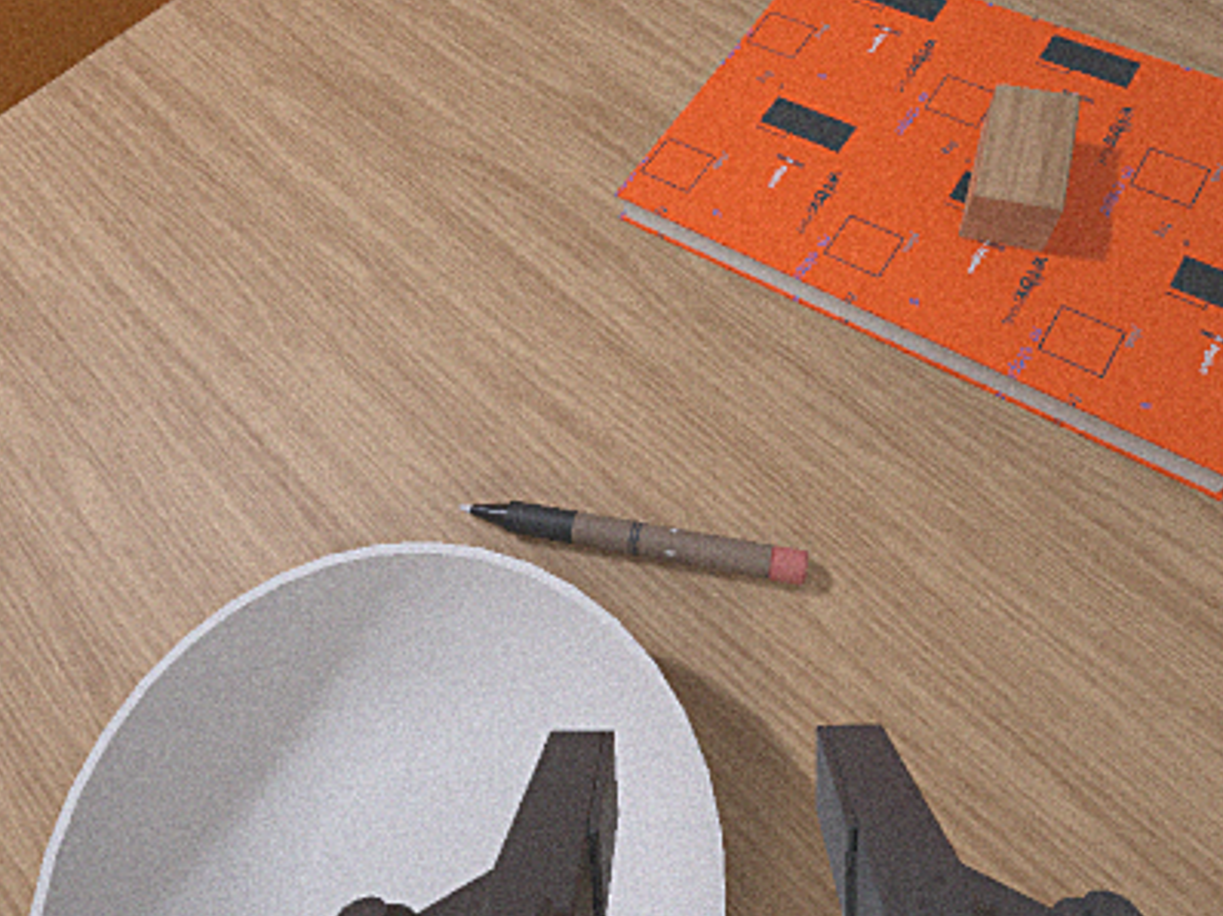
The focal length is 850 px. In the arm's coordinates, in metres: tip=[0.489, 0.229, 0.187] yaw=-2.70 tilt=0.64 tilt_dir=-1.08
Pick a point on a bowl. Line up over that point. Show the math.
Bowl: pixel (327, 803)
Spot straight below the gripper: (724, 808)
Offset right in the image ≈ -0.114 m
Offset up in the image ≈ 0.003 m
Image right, in the arm's axes = (cos(yaw), sin(yaw)) = (cos(-2.70), sin(-2.70)) = (-0.904, -0.427)
Image up, in the arm's axes = (-sin(yaw), cos(yaw)) = (0.427, -0.904)
Move = offset right × image right + offset up × image up = -0.114 × (-0.904, -0.427) + 0.003 × (0.427, -0.904) = (0.104, 0.046) m
Target = tip + move = (0.489, 0.229) + (0.104, 0.046) = (0.593, 0.275) m
Distance to move = √(0.104² + 0.046²) = 0.114 m
Lined up before the move (within 0.02 m)? 0.114 ≥ 0.02, so no
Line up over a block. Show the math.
Block: pixel (1021, 167)
Spot straight below the gripper: (724, 808)
Offset right in the image ≈ 0.106 m
Offset up in the image ≈ 0.189 m
Image right, in the arm's axes = (cos(yaw), sin(yaw)) = (cos(-2.70), sin(-2.70)) = (-0.904, -0.427)
Image up, in the arm's axes = (-sin(yaw), cos(yaw)) = (0.427, -0.904)
Move = offset right × image right + offset up × image up = 0.106 × (-0.904, -0.427) + 0.189 × (0.427, -0.904) = (-0.015, -0.216) m
Target = tip + move = (0.489, 0.229) + (-0.015, -0.216) = (0.474, 0.013) m
Distance to move = √((-0.015)² + (-0.216)²) = 0.217 m
Lined up before the move (within 0.02 m)? 0.217 ≥ 0.02, so no
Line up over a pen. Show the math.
Pen: pixel (646, 539)
Spot straight below the gripper: (724, 808)
Offset right in the image ≈ -0.020 m
Offset up in the image ≈ 0.077 m
Image right, in the arm's axes = (cos(yaw), sin(yaw)) = (cos(-2.70), sin(-2.70)) = (-0.904, -0.427)
Image up, in the arm's axes = (-sin(yaw), cos(yaw)) = (0.427, -0.904)
Move = offset right × image right + offset up × image up = -0.020 × (-0.904, -0.427) + 0.077 × (0.427, -0.904) = (0.051, -0.061) m
Target = tip + move = (0.489, 0.229) + (0.051, -0.061) = (0.540, 0.168) m
Distance to move = √(0.051² + (-0.061)²) = 0.080 m
Lined up before the move (within 0.02 m)? 0.080 ≥ 0.02, so no
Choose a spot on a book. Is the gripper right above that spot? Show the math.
Book: pixel (1132, 262)
Spot straight below the gripper: (724, 808)
Offset right in the image ≈ 0.144 m
Offset up in the image ≈ 0.166 m
Image right, in the arm's axes = (cos(yaw), sin(yaw)) = (cos(-2.70), sin(-2.70)) = (-0.904, -0.427)
Image up, in the arm's axes = (-sin(yaw), cos(yaw)) = (0.427, -0.904)
Move = offset right × image right + offset up × image up = 0.144 × (-0.904, -0.427) + 0.166 × (0.427, -0.904) = (-0.059, -0.212) m
Target = tip + move = (0.489, 0.229) + (-0.059, -0.212) = (0.430, 0.017) m
Distance to move = √((-0.059)² + (-0.212)²) = 0.220 m
Lined up (within 0.02 m)? 0.220 ≥ 0.02, so no
